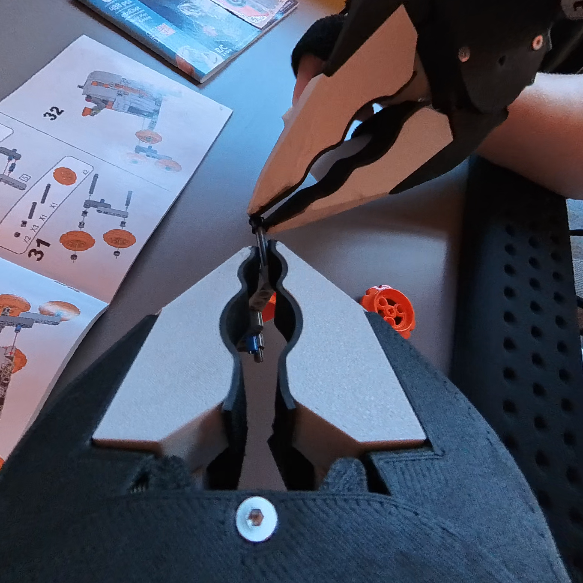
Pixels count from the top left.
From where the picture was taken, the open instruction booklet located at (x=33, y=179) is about 7.3 inches away.
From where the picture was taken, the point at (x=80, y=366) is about 6.6 inches away.
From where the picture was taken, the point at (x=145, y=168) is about 8.6 inches away.
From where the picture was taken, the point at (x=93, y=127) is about 8.5 inches away.
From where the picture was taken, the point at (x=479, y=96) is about 6.4 inches away.
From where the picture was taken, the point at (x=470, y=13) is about 5.7 inches away.
